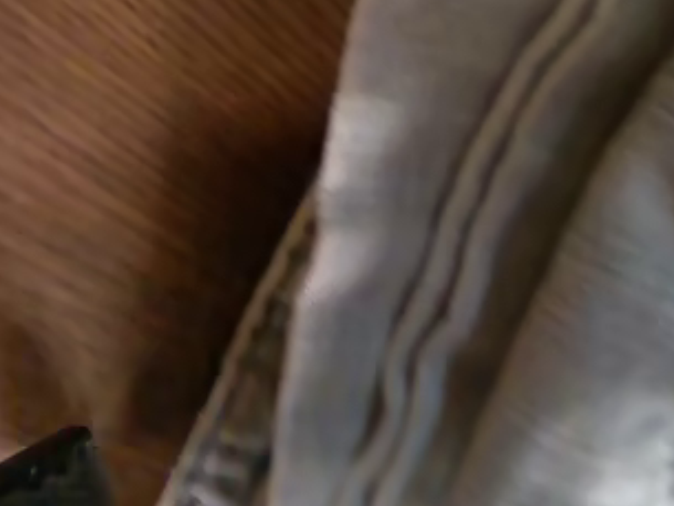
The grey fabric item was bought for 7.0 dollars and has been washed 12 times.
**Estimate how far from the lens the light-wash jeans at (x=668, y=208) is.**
3.1 inches.

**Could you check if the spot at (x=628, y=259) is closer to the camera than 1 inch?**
No.

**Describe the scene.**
A blurry close-up shows greyish folded fabric with raised seams lying on a brown, wood-grained surface. A dark gripper tip pokes in at the bottom left corner.

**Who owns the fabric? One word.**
Unknown

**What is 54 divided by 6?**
54 divided by 6 is 9.

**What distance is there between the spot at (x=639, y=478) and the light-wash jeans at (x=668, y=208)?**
1.3 inches.

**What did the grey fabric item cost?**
The grey fabric item cost 7.0 dollars.

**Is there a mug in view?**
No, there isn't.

